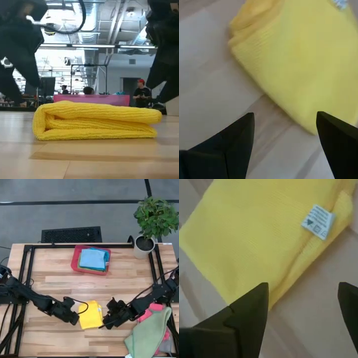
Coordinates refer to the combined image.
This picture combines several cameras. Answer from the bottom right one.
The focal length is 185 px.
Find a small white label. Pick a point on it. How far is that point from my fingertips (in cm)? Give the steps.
Where the fingertips would meet: at (304, 288), depth ≈ 10.9 cm
Small white label: at (317, 220), depth ≈ 14.4 cm
Ahead = object depth - fingertip depth = 14.4 - 10.9 = 3.5 cm
Right of the fingertips ≈ 1.4 cm
Down from the fingertips ≈ -4.7 cm
Straight-line distance = sqrt(ahead^2 + right^2 + down^2) = sqrt(3.5^2 + 1.4^2 + (-4.7)^2) = 6.0 cm
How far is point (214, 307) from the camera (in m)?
0.194
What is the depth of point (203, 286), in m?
0.205
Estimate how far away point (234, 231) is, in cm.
17.5
